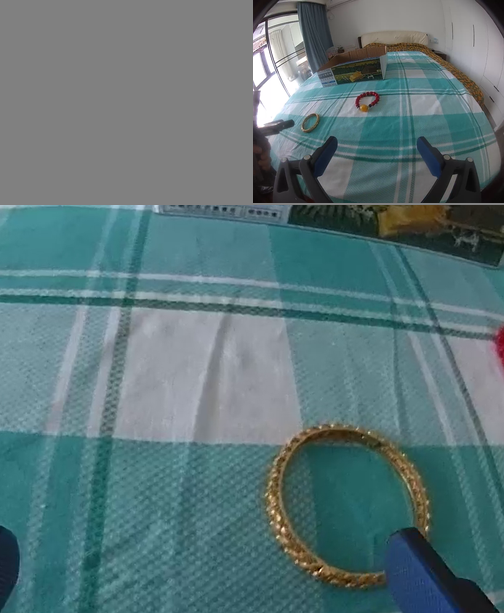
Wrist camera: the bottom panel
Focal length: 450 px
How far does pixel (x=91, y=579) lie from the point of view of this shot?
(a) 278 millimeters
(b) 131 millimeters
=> b
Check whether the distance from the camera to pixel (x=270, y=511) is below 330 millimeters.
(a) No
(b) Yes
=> b
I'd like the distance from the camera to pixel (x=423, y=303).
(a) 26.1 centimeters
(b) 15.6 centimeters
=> a
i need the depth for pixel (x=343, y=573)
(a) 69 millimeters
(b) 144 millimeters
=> b
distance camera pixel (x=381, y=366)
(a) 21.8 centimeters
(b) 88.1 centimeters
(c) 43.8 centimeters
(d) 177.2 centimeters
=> a
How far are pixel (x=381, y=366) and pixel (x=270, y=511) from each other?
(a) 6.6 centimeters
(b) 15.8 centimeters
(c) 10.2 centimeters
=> c
